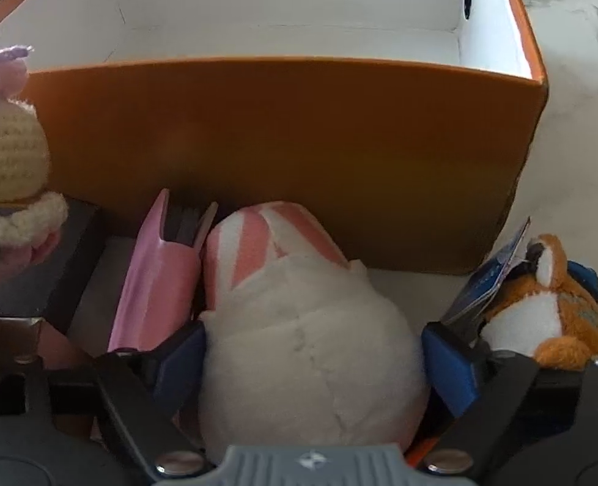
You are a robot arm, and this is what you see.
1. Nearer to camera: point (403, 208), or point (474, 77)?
point (474, 77)
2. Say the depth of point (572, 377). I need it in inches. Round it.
~3 in
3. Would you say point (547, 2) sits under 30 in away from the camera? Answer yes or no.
yes
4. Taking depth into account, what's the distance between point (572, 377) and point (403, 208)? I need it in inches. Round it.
~4 in
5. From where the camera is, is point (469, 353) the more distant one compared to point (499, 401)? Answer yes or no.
yes
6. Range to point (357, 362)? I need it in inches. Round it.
~5 in
